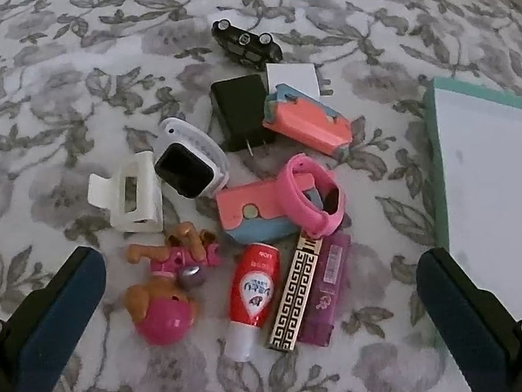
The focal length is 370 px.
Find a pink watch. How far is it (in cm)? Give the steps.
Position in the image: (315, 221)
Opposite edges: (282, 169), (340, 223)
Size in the image = sqrt((340 - 282)**2 + (223 - 169)**2) = 79 px
True size ~ 5.1 cm
Depth = focal length * true size / size in the image = 370 * 5.1 / 79 = 23.9 cm
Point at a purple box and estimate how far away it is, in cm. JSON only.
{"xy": [331, 262], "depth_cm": 23.1}
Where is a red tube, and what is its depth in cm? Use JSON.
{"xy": [255, 278], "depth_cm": 21.5}
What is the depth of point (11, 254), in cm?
22.7
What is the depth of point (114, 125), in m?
0.298
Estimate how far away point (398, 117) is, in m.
0.316
